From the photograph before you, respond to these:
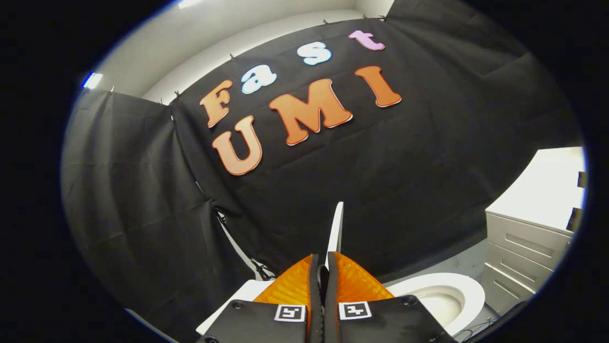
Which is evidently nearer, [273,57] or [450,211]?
[450,211]

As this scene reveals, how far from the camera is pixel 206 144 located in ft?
3.756

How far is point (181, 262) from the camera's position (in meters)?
0.694

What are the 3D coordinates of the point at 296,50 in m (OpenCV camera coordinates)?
(-0.080, -0.940, 0.961)

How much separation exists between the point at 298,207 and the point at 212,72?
4.467ft

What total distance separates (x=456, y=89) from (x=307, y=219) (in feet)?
4.553

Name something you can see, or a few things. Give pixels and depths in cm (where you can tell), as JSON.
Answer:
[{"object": "white toilet lid", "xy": [338, 225]}, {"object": "thin black strut", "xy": [261, 269], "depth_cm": 121.3}, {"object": "black cloth wall", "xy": [406, 169], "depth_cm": 86.7}, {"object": "white toilet seat", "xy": [475, 299]}, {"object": "open bowl", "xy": [439, 302]}]

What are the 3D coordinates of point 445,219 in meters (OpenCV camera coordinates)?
(0.852, 0.326, 0.820)

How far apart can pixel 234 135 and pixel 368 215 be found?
978 millimetres

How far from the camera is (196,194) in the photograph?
1.107m

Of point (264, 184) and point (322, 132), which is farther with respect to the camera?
point (264, 184)

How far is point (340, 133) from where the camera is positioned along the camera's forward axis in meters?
0.934

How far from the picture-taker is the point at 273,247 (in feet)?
3.937

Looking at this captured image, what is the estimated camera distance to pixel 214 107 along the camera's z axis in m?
1.093

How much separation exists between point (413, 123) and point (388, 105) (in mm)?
184

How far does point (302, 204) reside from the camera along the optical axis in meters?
1.027

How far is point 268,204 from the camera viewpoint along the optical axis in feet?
3.609
